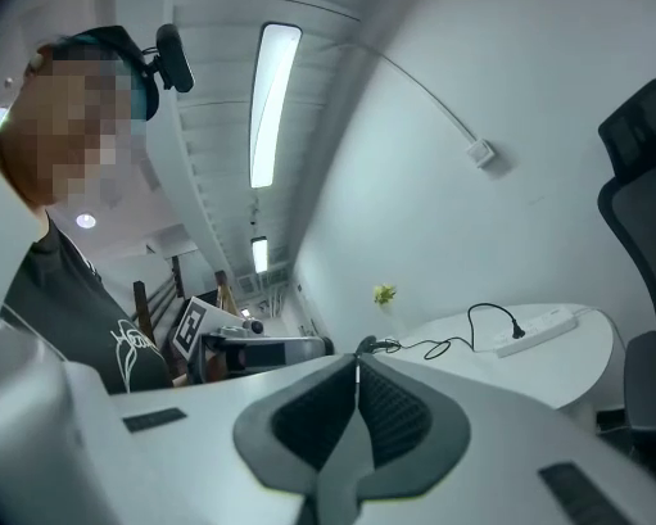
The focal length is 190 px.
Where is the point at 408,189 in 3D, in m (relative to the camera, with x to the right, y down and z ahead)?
(0.439, -0.408, 0.966)

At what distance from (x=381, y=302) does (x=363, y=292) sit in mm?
668

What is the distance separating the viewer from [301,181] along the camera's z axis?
225.7cm

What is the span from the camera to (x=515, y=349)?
0.334 meters

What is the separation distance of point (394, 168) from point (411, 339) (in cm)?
96.2

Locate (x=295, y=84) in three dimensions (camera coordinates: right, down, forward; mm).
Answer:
(-297, -1385, 1195)

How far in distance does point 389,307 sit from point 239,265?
311.1 cm

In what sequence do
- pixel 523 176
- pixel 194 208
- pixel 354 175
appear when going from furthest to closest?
1. pixel 194 208
2. pixel 354 175
3. pixel 523 176

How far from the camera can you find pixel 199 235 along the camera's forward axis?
6.512 feet

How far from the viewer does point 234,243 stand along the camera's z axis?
9.180 feet

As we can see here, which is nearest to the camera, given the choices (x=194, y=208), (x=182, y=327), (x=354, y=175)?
(x=182, y=327)

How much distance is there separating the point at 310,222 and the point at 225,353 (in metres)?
2.256

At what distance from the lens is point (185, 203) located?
5.001 feet

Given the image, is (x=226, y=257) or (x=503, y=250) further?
(x=226, y=257)

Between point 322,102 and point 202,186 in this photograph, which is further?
point 202,186

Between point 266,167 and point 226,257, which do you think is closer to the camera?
point 266,167

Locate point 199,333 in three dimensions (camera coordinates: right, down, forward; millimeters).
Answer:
(-136, 73, 183)

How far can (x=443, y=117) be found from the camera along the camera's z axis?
648 millimetres

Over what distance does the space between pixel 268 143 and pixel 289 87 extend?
54.1cm

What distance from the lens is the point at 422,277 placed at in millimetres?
1049

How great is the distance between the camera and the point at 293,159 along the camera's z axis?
1.915 metres

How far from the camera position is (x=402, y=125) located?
2.807 ft

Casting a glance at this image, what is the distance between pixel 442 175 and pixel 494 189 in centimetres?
26.1
